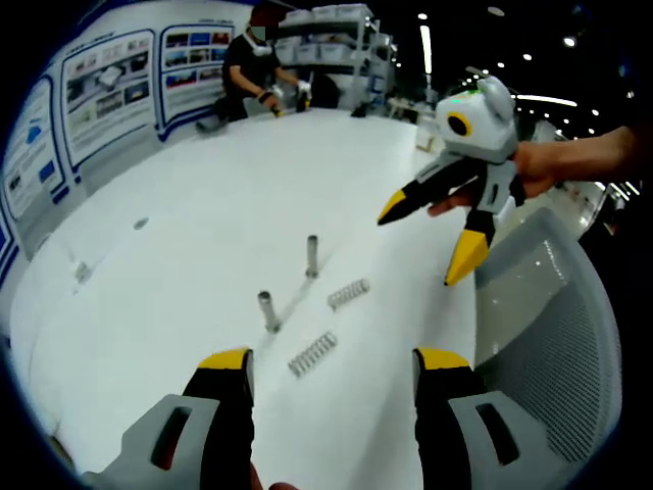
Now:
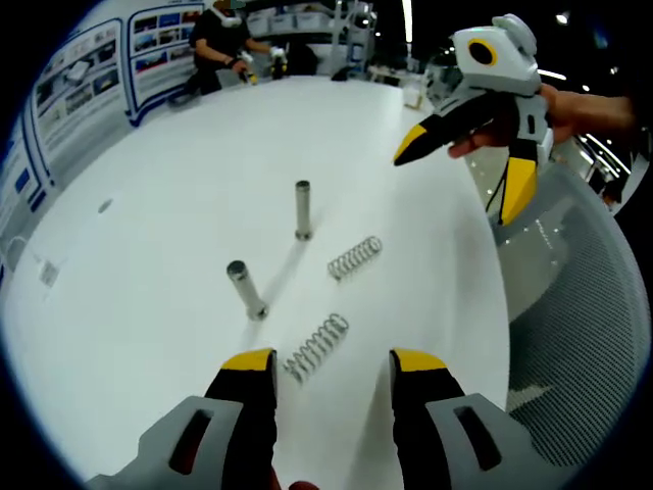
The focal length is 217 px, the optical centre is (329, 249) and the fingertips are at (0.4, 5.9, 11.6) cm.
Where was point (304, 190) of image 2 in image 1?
[313, 242]
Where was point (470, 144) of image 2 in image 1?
[447, 204]
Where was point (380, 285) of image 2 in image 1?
[365, 315]
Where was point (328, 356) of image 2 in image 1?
[321, 362]
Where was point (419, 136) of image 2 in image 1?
[400, 201]
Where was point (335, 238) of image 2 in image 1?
[337, 275]
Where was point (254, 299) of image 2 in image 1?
[272, 318]
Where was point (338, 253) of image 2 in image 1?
[336, 289]
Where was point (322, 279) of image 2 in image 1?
[323, 307]
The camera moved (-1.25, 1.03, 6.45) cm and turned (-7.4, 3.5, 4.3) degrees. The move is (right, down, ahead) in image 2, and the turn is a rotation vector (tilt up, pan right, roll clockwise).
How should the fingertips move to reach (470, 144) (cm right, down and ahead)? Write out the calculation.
Match in image 1: (447, 204)
Lens distortion: too large to triangulate
Depth by eye ≈ 16.6 cm
Right of the camera ≈ 14.3 cm
Down from the camera ≈ -10.7 cm
Offset = (right, down, depth) − fingertips = (14.3, -10.7, 16.6) − (0.4, 5.9, 11.6) = (13.9, -16.6, 5.0) cm
Would closing now pinch that exact spot? no
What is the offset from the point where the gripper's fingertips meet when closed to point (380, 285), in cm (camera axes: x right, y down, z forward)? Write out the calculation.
Match in image 1: (365, 315)
Lens distortion: small
With the camera's turn undone = (365, 315) rotated by (7.4, -3.5, -4.3) degrees = (354, 283)
Shift in x = 354 − 380 = -26 px
Pixels from centre = 354 − 329 = 25 px
Depth = (focal length × move right − pixels from centre × move ahead) / shift = (217 × (-1.25) − 25 × 6.45) / (-26) = (-271.25 − 161.25) / (-26) = -432.5 / (-26) = 16.6 cm
Right of the camera = (x − centre x) × depth / focal length = (380 − 329) × 16.6 / 217 = 3.9 cm
Down from the camera = (y − centre y) × depth / focal length = (285 − 249) × 16.6 / 217 = 2.8 cm
Offset = (right, down, depth) − fingertips = (3.9, 2.8, 16.6) − (0.4, 5.9, 11.6) = (3.5, -3.1, 5.0) cm
Would closing now pinch that exact spot? no
